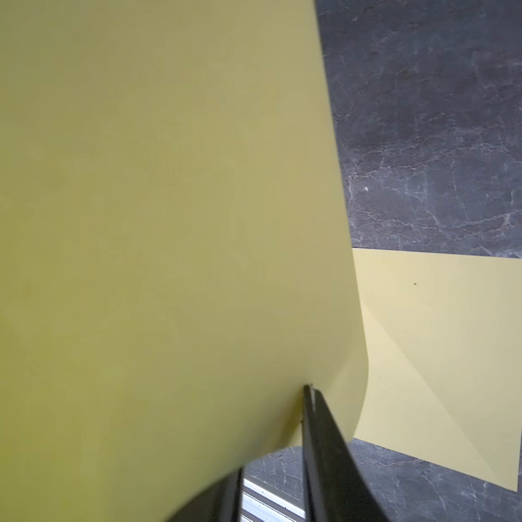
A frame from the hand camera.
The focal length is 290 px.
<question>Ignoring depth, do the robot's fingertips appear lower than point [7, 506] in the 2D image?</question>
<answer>no</answer>
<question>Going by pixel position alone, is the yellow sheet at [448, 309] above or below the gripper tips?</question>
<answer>above</answer>
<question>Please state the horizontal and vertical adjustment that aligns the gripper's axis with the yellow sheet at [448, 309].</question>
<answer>168 millimeters right, 80 millimeters down</answer>
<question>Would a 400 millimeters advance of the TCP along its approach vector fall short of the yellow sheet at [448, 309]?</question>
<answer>no</answer>
